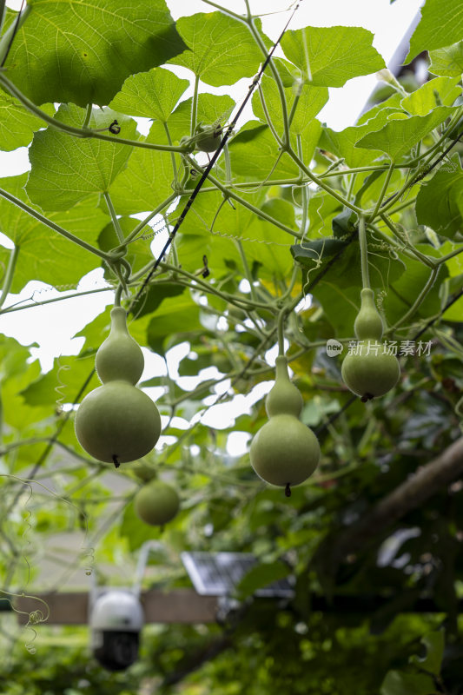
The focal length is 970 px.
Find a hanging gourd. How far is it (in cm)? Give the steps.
Position in the image: (369, 349)
Opposite edges: (360, 217), (371, 398)
Apparent size = √((371 - 360)² + (398 - 217)²) = 181 px
True size ≈ 15.6 cm
Distance = focal length × true size / apparent size = 970 × 15.6 / 181 = 83.6 cm
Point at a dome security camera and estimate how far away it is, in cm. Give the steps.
Position in the image: (115, 627)
Opposite edges: (115, 670), (116, 589)
Apparent size = √((116 - 115)² + (670 - 589)²) = 81 px
True size ≈ 17.4 cm
Distance = focal length × true size / apparent size = 970 × 17.4 / 81 = 208.4 cm
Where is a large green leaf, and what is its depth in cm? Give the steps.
Position in the image: (76, 160)
Opposite edges: (29, 197), (127, 117)
Apparent size = √((127 - 29)² + (197 - 117)²) = 127 px
True size ≈ 12.6 cm
Distance = focal length × true size / apparent size = 970 × 12.6 / 127 = 96.2 cm
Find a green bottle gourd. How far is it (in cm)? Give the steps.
Position in the image: (118, 402)
Opposite edges: (116, 466), (120, 307)
Apparent size = √((120 - 116)² + (466 - 307)²) = 159 px
True size ≈ 13.2 cm
Distance = focal length × true size / apparent size = 970 × 13.2 / 159 = 80.5 cm
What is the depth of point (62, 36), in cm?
87.5
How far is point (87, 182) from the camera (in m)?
0.99
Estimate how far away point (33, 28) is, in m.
0.87
